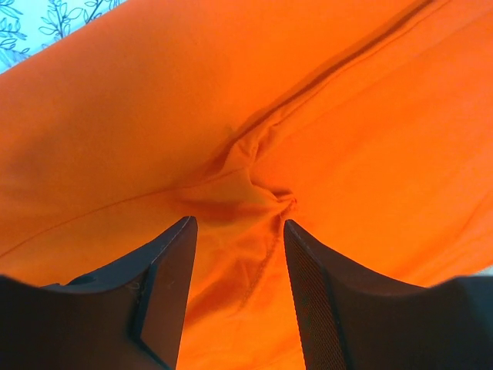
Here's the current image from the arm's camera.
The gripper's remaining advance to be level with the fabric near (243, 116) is 5.1 centimeters.
